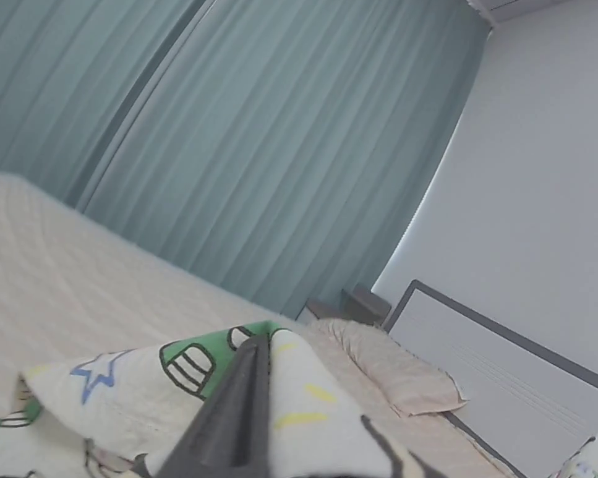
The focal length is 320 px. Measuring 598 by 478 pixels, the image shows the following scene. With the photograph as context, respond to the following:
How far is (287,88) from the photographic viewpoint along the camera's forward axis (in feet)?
5.18

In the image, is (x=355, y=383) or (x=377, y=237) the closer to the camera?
(x=355, y=383)

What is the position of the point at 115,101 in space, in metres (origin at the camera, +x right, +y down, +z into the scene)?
(-0.892, -0.643, 1.304)

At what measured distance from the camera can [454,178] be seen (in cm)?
188.4

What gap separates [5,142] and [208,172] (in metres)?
1.08

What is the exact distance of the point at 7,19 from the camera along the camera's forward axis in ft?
3.19

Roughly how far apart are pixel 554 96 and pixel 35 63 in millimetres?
2755

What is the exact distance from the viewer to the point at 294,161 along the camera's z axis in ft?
5.59

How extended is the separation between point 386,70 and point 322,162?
2.357ft

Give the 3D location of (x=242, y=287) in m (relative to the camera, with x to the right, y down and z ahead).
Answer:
(-0.310, 0.273, 1.791)

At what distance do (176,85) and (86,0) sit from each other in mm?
677

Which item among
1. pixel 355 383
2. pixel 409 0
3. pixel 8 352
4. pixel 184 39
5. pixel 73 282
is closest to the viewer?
pixel 8 352

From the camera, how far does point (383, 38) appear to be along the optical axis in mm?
1695

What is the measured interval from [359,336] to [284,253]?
0.61m

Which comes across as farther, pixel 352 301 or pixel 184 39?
pixel 352 301

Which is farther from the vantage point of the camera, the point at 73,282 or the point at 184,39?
the point at 184,39

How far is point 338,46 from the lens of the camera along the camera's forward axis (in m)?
1.61

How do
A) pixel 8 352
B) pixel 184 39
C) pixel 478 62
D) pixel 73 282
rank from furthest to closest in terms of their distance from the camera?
pixel 478 62
pixel 184 39
pixel 73 282
pixel 8 352

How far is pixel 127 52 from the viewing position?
4.111ft

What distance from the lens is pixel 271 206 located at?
172.9 centimetres

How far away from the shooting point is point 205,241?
5.423 ft

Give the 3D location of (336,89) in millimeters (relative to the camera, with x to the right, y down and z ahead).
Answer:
(221, -835, 1675)

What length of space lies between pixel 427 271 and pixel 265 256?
2.998 feet
